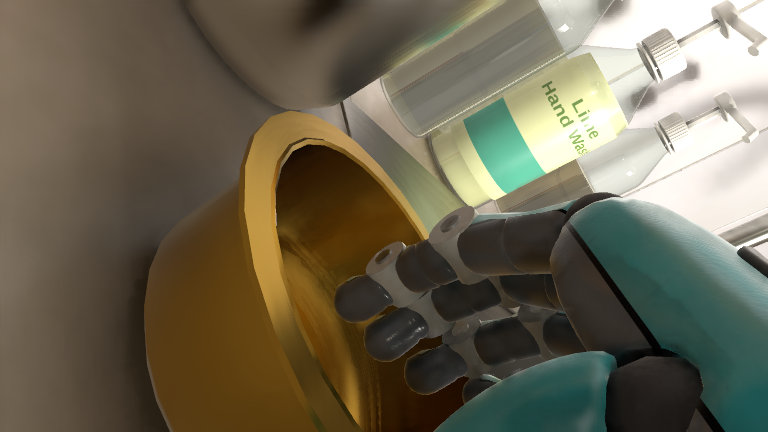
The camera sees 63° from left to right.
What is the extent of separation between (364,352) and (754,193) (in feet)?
2.328

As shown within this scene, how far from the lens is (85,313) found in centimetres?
12.8

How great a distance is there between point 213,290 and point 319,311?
8.0 cm

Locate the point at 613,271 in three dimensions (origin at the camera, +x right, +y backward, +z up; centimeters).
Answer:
(2.6, -7.0, -0.6)

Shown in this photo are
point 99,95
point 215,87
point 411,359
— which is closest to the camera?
point 411,359

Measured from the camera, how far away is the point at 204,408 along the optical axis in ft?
0.392

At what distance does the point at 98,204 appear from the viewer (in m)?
0.145

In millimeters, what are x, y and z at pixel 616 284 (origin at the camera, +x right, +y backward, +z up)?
(25, -68, -7)

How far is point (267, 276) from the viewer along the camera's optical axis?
109 mm

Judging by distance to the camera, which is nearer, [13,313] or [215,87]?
[13,313]

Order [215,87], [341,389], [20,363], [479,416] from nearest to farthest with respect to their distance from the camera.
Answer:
[479,416]
[20,363]
[341,389]
[215,87]

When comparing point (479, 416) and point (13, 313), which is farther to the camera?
point (13, 313)

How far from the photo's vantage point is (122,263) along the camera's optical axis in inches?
5.61

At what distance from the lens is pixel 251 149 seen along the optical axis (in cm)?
12.5

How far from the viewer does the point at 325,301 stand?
200mm

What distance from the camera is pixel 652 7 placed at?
45.4 cm

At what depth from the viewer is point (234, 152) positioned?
0.208m

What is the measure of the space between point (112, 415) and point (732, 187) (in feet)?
2.470

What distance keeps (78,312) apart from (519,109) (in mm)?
334

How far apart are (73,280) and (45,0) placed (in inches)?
3.15

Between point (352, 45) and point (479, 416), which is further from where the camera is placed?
point (352, 45)

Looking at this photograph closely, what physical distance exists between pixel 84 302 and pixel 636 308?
109 millimetres

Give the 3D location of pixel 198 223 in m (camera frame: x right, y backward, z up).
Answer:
(-0.041, -0.137, -0.002)
